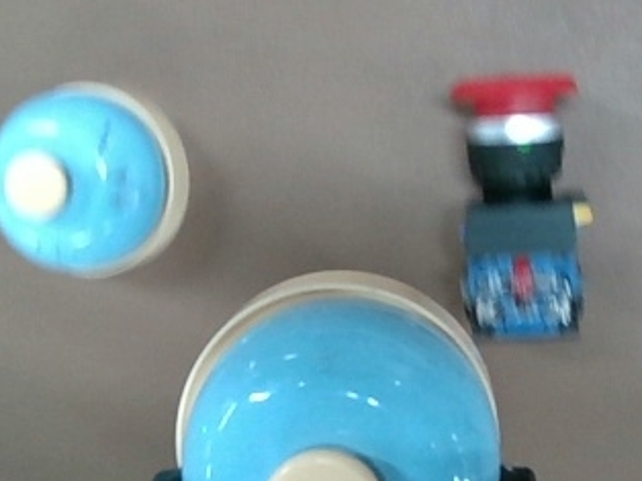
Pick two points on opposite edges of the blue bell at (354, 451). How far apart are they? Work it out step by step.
Actual span ≈ 5.6 cm
Edge pixels: (178, 451), (499, 451)
Apparent span = 499 - 178 = 321 px
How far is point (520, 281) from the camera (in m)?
0.231
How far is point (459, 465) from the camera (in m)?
0.130
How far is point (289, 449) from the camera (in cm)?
12.5
